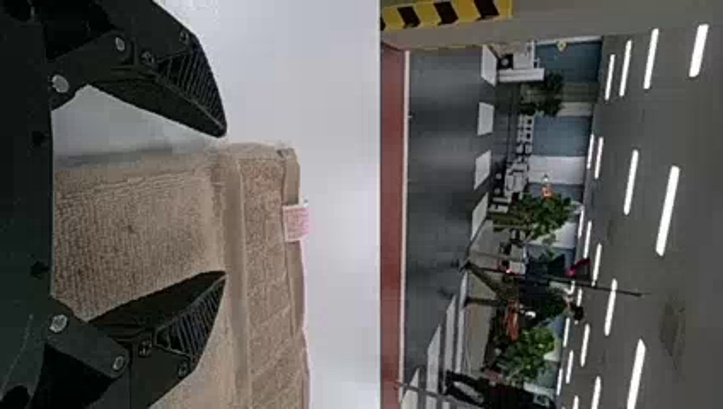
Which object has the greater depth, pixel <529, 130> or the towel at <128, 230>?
pixel <529, 130>
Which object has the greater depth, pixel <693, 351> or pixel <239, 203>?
pixel <693, 351>
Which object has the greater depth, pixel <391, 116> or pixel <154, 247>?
pixel <391, 116>
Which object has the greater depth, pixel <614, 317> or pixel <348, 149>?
pixel <614, 317>
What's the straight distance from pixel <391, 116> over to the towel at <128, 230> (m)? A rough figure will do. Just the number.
2.5
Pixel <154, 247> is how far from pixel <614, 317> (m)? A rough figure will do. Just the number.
8.5
